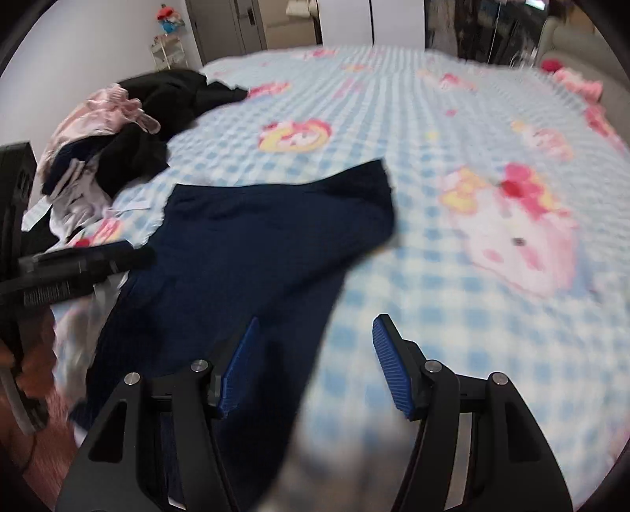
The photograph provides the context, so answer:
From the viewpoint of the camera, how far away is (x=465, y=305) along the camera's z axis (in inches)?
5.17

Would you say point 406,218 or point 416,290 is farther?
point 406,218

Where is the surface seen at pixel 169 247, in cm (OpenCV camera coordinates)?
(-13.4, -0.9, 19.6)

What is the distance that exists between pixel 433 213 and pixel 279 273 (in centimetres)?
14.6

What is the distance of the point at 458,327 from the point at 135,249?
0.721 feet

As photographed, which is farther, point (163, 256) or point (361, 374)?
point (163, 256)

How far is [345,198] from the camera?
191 mm

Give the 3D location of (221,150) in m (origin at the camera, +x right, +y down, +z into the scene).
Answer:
(-0.133, -0.154, 0.309)

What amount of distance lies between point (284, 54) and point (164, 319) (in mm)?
1223

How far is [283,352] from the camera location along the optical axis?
0.14 metres

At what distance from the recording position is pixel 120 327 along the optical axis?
14.3 centimetres

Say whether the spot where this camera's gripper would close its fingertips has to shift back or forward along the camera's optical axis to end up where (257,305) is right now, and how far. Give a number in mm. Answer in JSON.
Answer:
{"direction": "forward", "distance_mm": 25}

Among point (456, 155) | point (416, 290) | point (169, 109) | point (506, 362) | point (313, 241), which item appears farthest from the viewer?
point (169, 109)

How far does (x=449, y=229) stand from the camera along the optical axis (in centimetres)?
18.5

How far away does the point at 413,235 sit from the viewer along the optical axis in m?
0.19

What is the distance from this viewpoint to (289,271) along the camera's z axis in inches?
6.57

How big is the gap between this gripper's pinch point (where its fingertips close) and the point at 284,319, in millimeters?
27

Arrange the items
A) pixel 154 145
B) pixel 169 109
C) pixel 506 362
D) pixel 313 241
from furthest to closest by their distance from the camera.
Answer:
pixel 169 109
pixel 154 145
pixel 313 241
pixel 506 362

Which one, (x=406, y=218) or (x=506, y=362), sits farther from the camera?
(x=406, y=218)

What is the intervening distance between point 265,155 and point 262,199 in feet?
0.29

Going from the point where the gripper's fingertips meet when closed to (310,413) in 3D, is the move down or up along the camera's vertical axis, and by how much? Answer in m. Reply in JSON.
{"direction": "down", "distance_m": 0.052}

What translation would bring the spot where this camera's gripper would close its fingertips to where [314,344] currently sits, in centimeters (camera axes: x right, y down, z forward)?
(-0.1, 1.6, 0.9)

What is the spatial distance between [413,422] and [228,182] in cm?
27.2

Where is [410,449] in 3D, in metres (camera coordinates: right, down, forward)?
(0.051, 0.102, 0.090)

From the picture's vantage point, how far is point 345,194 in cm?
19.0

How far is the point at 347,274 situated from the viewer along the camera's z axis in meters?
0.17

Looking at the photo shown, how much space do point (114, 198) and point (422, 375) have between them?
45.0cm
